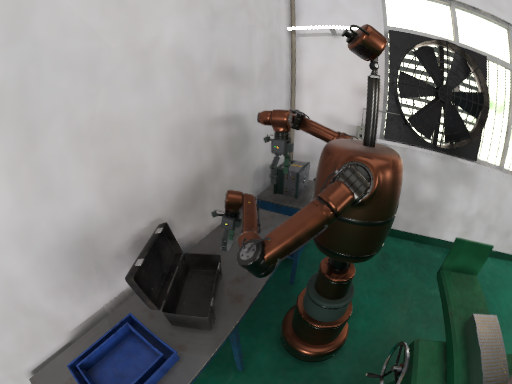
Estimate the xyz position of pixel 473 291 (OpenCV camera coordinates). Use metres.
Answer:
(1.051, 0.481, 0.554)

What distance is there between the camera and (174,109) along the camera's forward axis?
39.64 inches

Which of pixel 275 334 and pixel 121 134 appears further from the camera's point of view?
pixel 275 334

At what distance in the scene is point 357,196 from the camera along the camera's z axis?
573mm

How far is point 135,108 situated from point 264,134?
137.4 centimetres

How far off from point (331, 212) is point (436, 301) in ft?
6.969

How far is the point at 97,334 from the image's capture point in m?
0.646

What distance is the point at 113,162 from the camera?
768 mm

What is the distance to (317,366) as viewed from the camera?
1131mm

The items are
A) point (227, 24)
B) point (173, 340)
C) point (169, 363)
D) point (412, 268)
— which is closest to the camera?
point (169, 363)

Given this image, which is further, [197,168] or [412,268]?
[412,268]

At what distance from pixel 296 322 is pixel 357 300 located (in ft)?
2.747

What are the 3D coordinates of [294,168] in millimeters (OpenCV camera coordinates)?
(367, -224, 2000)

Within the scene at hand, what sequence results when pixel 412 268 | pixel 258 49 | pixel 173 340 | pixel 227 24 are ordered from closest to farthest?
pixel 173 340
pixel 227 24
pixel 258 49
pixel 412 268

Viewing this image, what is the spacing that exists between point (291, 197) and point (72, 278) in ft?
6.000

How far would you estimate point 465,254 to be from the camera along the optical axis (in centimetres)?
65.7

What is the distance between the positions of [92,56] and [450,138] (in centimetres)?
306.6

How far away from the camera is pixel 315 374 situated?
1.072 m

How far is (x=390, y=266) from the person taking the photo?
2000mm

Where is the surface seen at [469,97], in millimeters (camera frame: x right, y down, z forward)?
(2340, -1036, 1312)

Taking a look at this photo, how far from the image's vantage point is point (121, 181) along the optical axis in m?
0.823

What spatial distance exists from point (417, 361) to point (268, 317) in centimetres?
131.5
